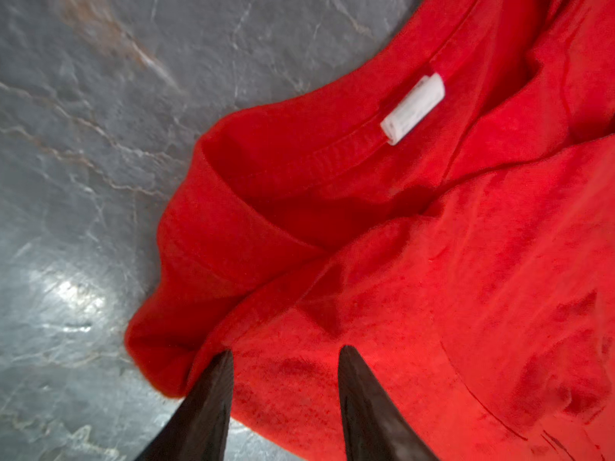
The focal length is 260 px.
[request] Which vertical edge of the picture, left or right, is furthest from the cloth at (459, 250)?
[reply] left
[request] If I slice the image with a vertical cut through the gripper, which piece, left or right, would not contain the white label at (426, 93)?
[reply] left
